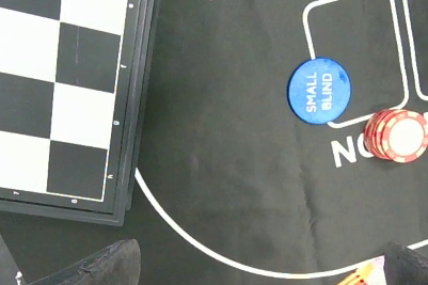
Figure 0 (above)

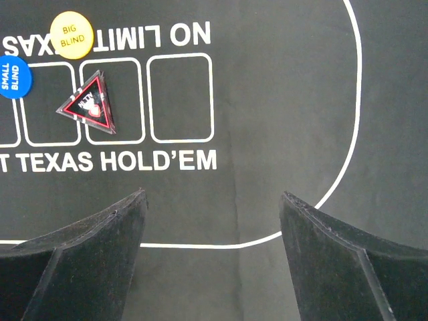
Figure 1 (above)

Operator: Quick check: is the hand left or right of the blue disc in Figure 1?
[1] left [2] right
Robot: [2]
